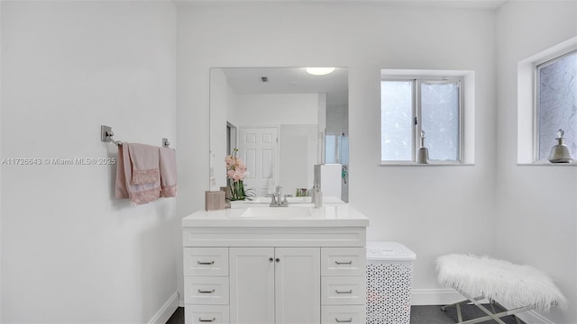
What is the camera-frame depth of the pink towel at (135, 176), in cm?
156.0
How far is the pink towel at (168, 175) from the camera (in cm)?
187.7
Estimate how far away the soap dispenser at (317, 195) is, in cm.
210.9
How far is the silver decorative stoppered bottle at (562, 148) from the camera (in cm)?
177.3
